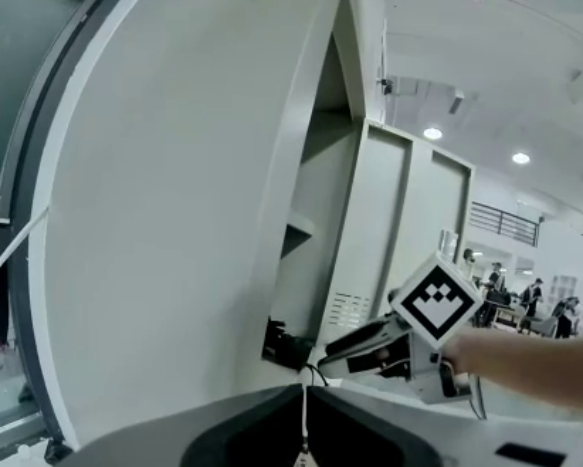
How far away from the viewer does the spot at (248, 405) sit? 6.5 centimeters
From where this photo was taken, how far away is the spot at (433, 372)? 15.8 centimeters
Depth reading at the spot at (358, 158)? 36.1 centimeters
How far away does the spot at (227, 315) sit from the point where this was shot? 9.5 centimeters
